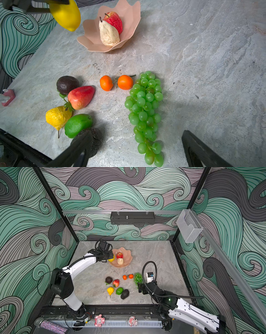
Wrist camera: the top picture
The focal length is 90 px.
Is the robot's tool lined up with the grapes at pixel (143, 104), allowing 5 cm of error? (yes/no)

Yes.

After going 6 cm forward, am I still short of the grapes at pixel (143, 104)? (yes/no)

Yes.

